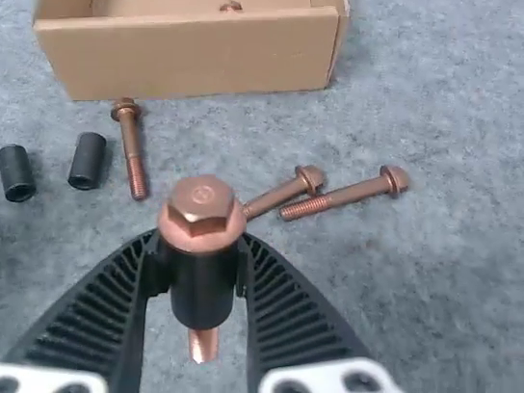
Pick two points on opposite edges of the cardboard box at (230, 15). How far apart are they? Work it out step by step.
True size ~ 19.8 cm
Edges: (35, 15), (347, 15)
Apparent size = 347 - 35 = 312 px
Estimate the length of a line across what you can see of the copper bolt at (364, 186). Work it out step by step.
True size ~ 6.6 cm
Edges: (296, 202), (408, 177)
Apparent size = sqrt((408 - 296)**2 + (202 - 177)**2) = 115 px
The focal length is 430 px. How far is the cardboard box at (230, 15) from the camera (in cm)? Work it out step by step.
Distance = focal length * true size / apparent size = 430 * 19.8 / 312 = 27.3 cm
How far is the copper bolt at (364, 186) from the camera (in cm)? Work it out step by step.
Distance = focal length * true size / apparent size = 430 * 6.6 / 115 = 24.7 cm
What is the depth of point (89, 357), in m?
0.079
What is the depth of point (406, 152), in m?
0.277
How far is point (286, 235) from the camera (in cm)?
25.1
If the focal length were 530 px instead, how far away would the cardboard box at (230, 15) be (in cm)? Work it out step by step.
Distance = focal length * true size / apparent size = 530 * 19.8 / 312 = 33.6 cm
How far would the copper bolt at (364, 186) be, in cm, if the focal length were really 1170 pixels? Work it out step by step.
Distance = focal length * true size / apparent size = 1170 * 6.6 / 115 = 67.1 cm
